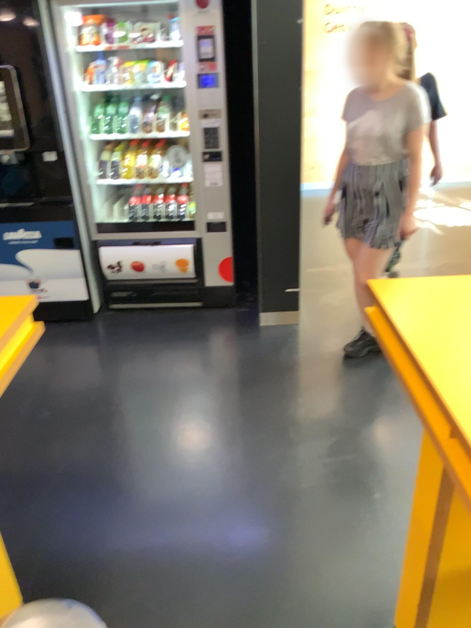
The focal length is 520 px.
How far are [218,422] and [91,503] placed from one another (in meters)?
0.67

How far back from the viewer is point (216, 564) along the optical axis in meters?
1.71

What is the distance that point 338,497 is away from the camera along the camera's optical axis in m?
1.95

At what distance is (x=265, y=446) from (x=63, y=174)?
1.97m

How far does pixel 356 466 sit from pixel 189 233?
70.7 inches

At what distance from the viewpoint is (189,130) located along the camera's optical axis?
9.78 ft

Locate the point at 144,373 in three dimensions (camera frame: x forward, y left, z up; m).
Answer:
(2.79, 0.48, -0.36)

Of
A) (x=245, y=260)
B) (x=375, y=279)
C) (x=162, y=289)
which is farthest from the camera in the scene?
(x=245, y=260)

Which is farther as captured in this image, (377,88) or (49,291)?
(49,291)

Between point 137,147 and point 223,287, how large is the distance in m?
1.06

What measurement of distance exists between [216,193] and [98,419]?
4.94 ft

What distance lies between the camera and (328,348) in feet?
9.59

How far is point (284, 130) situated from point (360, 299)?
1.00 meters

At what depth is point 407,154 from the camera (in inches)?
92.2

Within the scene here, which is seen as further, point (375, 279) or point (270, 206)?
point (270, 206)

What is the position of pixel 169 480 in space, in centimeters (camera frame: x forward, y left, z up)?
(206, 26, -69)

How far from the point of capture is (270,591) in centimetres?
162

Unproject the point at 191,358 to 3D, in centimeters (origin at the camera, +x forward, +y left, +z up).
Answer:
(290, 24, -29)

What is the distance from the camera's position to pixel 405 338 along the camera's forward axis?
1251 millimetres

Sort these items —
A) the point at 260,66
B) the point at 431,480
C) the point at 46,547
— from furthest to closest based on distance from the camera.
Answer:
the point at 260,66 → the point at 46,547 → the point at 431,480

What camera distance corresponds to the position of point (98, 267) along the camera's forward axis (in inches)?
130

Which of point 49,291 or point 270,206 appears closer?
point 270,206

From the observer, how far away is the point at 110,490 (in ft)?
6.64
